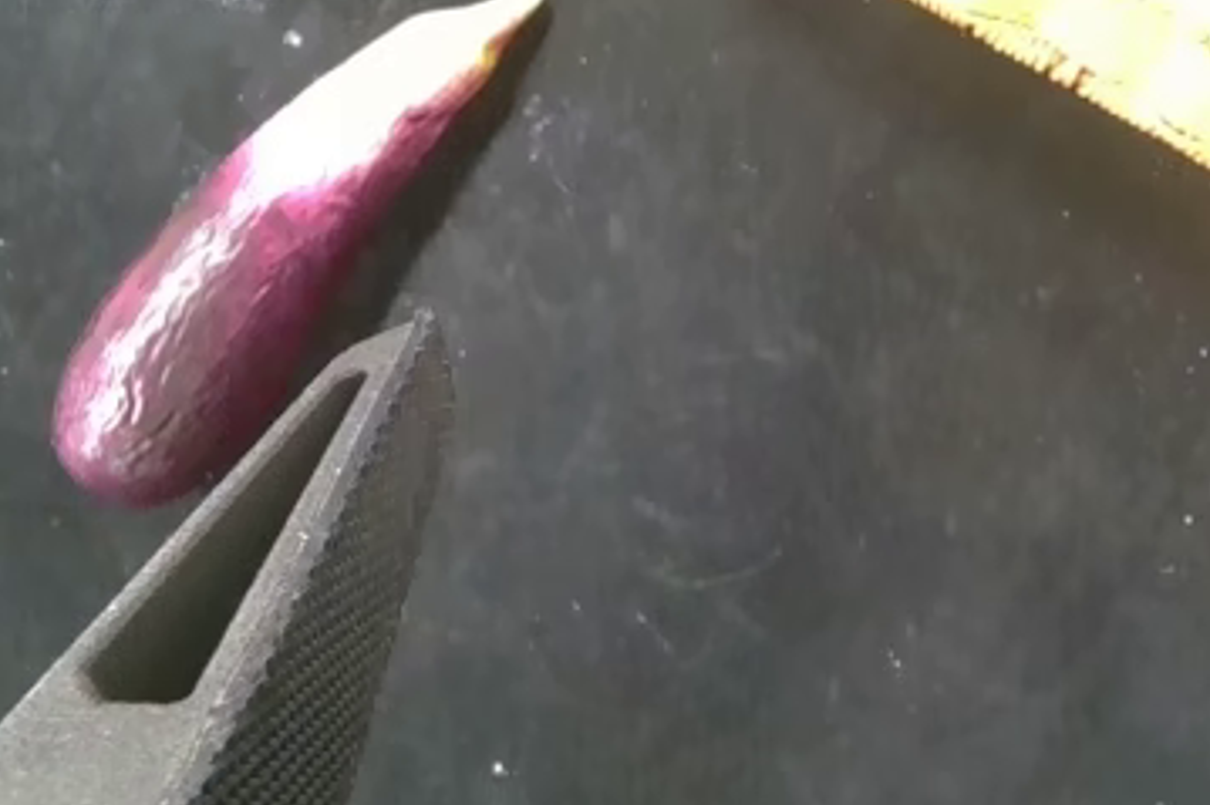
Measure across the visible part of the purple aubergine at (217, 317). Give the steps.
Actual size: about 14.9 cm
Edges: (100, 493), (420, 14)
Size in pixels = sqrt((420 - 100)^2 + (493 - 14)^2) = 576 px
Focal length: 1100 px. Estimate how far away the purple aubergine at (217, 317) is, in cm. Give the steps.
Distance from the camera = focal length * actual size / size in pixels = 1100 * 14.9 / 576 = 28.5 cm
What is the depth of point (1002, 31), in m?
0.265
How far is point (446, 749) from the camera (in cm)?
28.6
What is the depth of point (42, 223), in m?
0.325
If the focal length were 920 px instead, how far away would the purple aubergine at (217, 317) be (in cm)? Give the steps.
Distance from the camera = focal length * actual size / size in pixels = 920 * 14.9 / 576 = 23.8 cm
